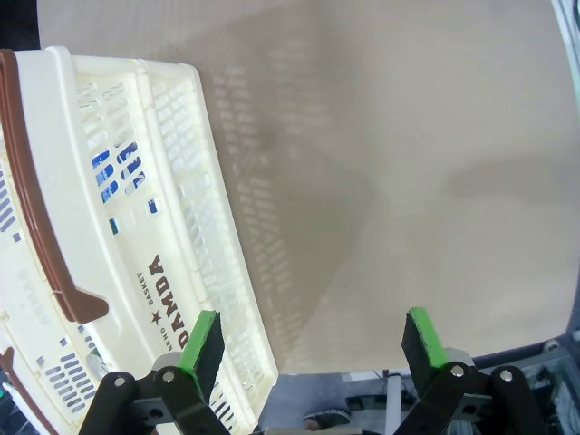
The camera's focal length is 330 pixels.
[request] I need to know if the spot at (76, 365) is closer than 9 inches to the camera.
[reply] No.
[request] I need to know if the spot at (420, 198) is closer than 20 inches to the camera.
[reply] Yes.
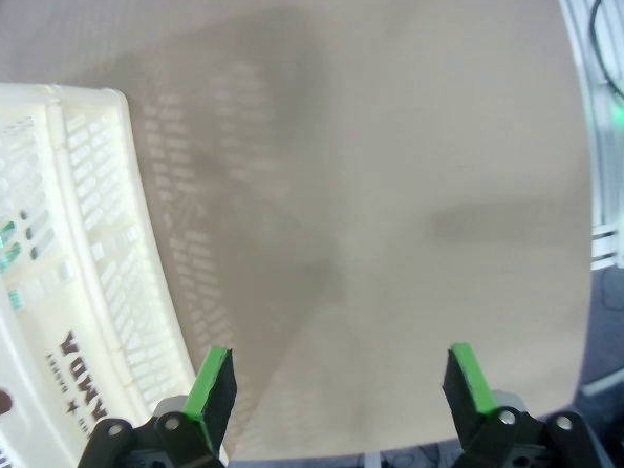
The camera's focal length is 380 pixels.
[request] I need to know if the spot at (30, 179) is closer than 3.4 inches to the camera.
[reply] No.
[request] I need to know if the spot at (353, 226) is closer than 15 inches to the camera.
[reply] Yes.
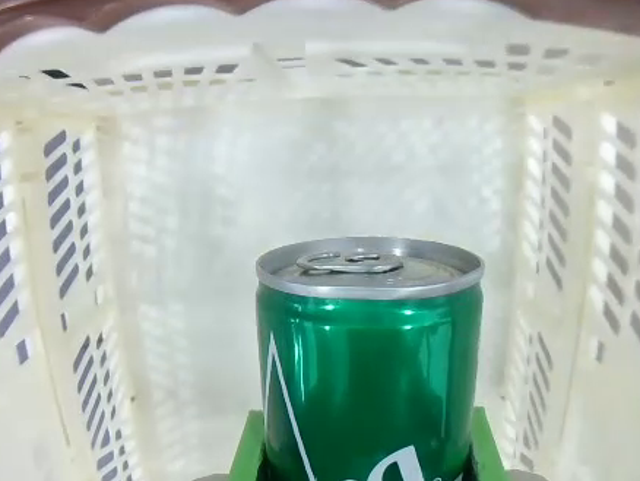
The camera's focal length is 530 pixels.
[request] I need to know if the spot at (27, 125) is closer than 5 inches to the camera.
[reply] No.
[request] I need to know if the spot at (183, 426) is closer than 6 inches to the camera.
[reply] No.
